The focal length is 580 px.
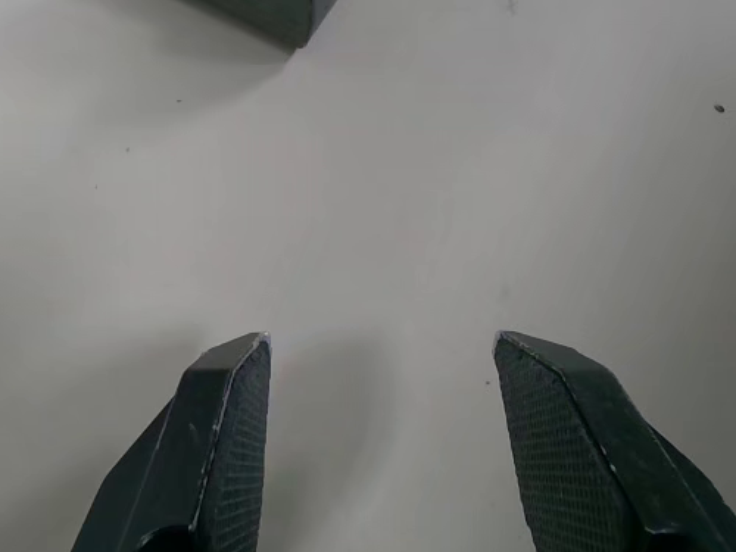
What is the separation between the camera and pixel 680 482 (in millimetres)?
63

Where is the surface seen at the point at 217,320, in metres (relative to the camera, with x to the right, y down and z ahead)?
(-0.033, 0.010, 0.124)

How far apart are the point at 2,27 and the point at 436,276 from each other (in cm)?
12.5

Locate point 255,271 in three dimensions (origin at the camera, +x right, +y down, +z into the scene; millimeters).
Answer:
(-25, -1, 130)

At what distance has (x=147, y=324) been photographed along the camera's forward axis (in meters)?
0.12

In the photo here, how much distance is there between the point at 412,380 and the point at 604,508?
63mm

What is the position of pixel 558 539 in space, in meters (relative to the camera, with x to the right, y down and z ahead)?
(0.025, 0.035, 0.076)

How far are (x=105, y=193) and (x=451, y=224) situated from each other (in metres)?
0.08

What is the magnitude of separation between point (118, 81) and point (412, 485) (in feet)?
0.39

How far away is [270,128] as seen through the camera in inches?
5.66

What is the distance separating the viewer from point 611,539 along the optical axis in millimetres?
63

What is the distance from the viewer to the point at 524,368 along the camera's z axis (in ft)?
0.30

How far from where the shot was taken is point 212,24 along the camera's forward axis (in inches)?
5.92

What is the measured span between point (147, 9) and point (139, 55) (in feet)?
0.05

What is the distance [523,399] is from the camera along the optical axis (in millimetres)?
92

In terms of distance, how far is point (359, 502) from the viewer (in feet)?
0.38

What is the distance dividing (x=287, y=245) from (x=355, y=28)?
6.4cm

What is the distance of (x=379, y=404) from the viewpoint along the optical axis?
12.2cm
